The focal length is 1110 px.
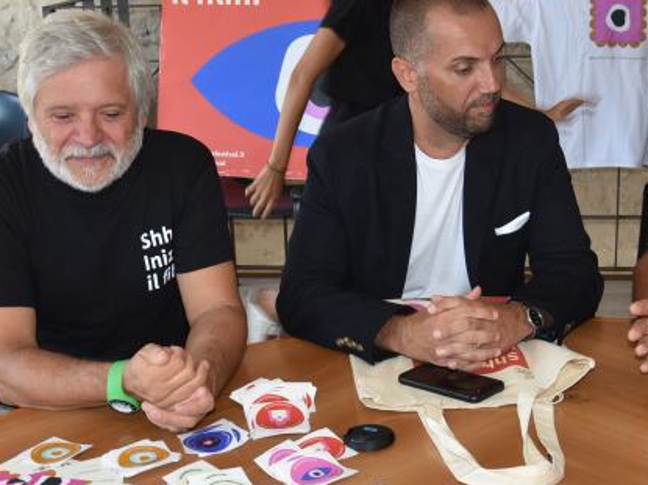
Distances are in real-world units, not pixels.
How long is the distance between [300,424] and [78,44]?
2.83ft

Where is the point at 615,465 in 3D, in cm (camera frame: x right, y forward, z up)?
(43, 161, -33)

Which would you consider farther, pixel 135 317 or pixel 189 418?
pixel 135 317

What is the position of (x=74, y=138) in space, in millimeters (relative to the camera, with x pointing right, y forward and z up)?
(-469, 2144, 197)

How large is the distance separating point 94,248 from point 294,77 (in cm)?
140

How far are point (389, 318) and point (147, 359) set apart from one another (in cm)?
47

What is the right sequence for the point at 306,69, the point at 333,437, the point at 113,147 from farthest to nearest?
the point at 306,69 → the point at 113,147 → the point at 333,437

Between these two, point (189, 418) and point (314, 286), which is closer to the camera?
point (189, 418)

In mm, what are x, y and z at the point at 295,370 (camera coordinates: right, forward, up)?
(-50, 2023, -233)

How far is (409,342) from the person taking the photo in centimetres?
198

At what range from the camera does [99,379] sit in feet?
6.18

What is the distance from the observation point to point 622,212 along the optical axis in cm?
540

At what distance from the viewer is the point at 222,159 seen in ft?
16.6

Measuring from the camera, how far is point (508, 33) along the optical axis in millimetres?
4795

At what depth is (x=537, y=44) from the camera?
477 centimetres

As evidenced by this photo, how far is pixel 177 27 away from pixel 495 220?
3.01m

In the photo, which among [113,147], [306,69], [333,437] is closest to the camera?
[333,437]

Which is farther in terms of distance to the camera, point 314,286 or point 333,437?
point 314,286

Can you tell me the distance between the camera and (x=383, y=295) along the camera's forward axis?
2.43m

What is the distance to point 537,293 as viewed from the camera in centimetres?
219

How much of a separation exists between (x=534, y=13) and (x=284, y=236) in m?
1.57

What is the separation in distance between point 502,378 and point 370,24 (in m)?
1.71

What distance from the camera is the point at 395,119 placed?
2412mm
